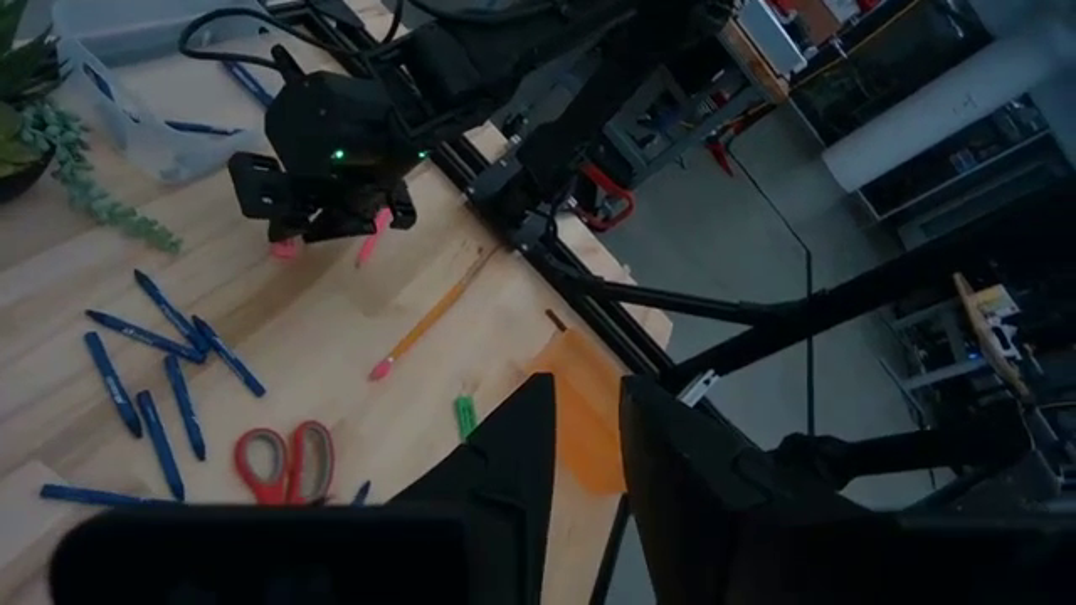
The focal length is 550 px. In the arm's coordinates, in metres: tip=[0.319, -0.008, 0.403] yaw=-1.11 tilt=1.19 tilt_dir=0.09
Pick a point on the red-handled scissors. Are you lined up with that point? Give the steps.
Red-handled scissors: pixel (296, 481)
Where the gripper would land if lowered straight down: below the picture
Offset right in the picture ≈ 0.066 m
Offset up in the picture ≈ 0.122 m
Picture right, in the arm's axes = (cos(yaw), sin(yaw)) = (cos(-1.11), sin(-1.11)) = (0.445, -0.896)
Picture up, in the arm's axes = (-sin(yaw), cos(yaw)) = (0.896, 0.445)
Move = offset right × picture right + offset up × picture up = 0.066 × (0.445, -0.896) + 0.122 × (0.896, 0.445) = (0.139, -0.005) m
Target = tip + move = (0.319, -0.008) + (0.139, -0.005) = (0.458, -0.013) m
Length of the move = √(0.139² + (-0.005)²) = 0.139 m
Lined up (within 0.02 m)? 0.139 ≥ 0.02, so no
